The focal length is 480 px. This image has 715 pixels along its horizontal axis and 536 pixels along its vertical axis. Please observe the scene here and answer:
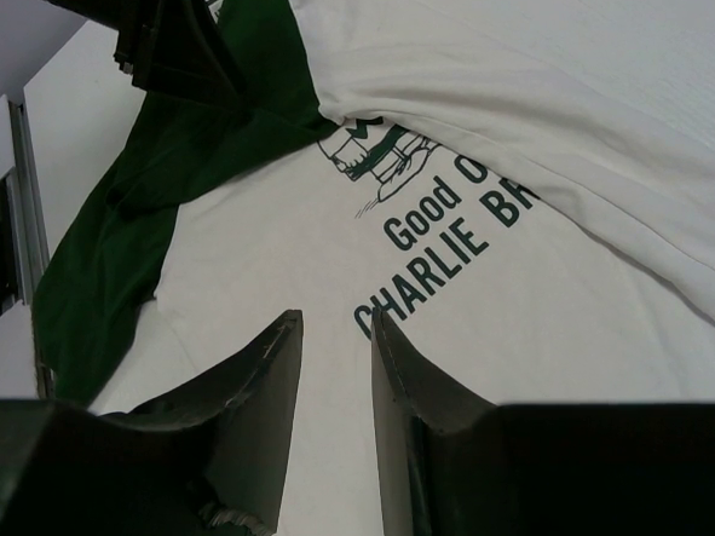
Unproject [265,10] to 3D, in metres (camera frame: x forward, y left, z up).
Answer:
(0.490, 0.096, 0.268)

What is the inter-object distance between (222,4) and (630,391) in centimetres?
54.7

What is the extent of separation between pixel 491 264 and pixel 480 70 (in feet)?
0.508

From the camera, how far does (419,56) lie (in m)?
0.385

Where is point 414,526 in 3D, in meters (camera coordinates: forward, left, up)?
(0.064, -0.008, -0.035)

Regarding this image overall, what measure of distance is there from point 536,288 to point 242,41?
39.6 cm

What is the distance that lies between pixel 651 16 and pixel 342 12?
261 millimetres

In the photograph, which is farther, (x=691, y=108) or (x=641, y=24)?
(x=641, y=24)

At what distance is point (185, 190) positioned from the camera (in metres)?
0.462

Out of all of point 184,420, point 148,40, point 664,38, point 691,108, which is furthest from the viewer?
point 148,40

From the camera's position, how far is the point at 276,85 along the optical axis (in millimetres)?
452

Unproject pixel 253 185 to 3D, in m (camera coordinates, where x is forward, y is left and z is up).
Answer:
(0.429, 0.094, 0.074)

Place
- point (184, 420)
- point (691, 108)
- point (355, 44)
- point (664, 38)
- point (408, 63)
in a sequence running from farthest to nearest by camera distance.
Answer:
1. point (355, 44)
2. point (408, 63)
3. point (664, 38)
4. point (691, 108)
5. point (184, 420)

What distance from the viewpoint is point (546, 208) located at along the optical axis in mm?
304

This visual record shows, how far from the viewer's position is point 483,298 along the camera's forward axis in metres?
0.302

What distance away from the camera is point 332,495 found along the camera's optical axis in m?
0.303

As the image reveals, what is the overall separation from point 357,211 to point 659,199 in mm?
200

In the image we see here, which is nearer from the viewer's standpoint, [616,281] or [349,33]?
[616,281]

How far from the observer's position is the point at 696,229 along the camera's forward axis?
25.5 centimetres

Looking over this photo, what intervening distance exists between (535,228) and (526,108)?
0.089m

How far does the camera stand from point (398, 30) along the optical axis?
40.8 cm

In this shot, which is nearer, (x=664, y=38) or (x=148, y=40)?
(x=664, y=38)

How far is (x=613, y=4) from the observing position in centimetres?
33.1
